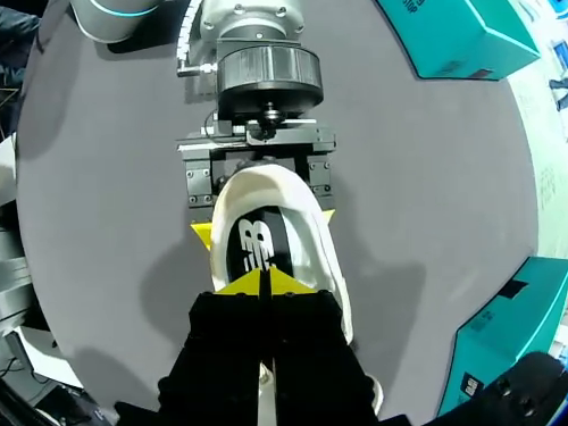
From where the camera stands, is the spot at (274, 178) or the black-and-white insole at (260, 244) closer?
the spot at (274, 178)
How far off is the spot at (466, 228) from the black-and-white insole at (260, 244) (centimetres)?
30.0 centimetres
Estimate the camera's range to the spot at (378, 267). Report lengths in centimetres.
26.0 centimetres
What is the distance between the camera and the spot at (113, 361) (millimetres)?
216 millimetres
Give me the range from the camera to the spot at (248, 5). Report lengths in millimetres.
131 millimetres
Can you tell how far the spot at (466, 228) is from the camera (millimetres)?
281 millimetres
